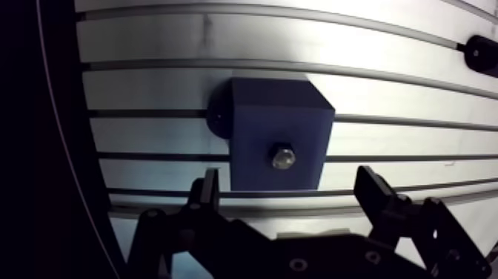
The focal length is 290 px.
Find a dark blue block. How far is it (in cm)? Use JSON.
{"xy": [284, 113], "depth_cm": 20.1}
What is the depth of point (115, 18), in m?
0.222
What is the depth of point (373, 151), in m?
0.304
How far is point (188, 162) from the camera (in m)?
0.301
